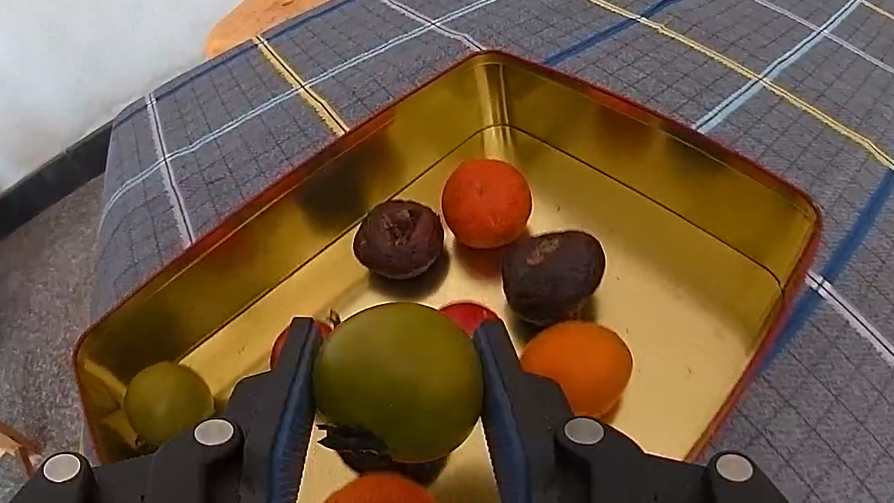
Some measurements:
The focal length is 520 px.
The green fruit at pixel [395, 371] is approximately 0.035 metres in width.
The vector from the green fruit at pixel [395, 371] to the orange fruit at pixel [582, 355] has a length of 0.077 metres.
